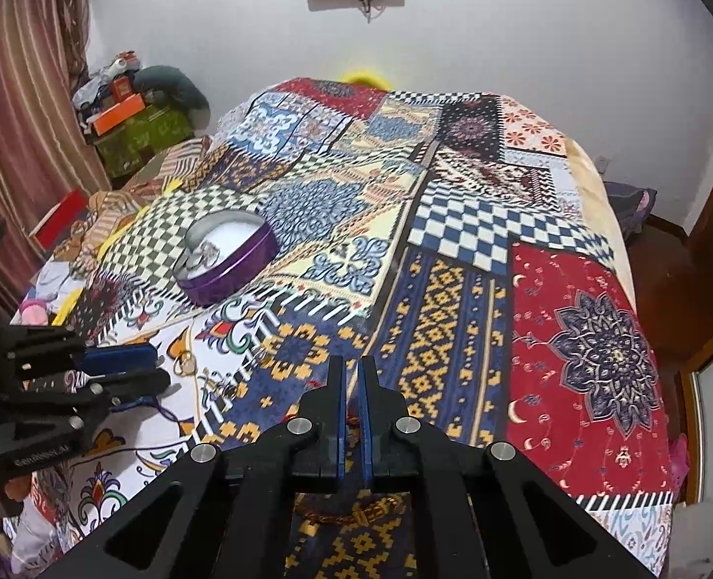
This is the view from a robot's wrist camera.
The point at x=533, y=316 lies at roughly 19cm from the camera.
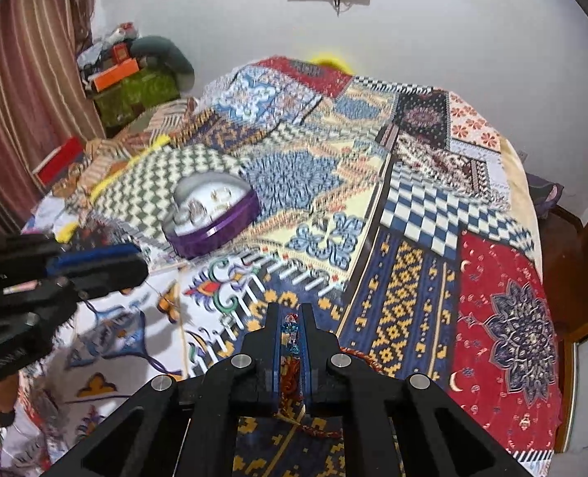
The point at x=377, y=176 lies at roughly 25cm from the camera.
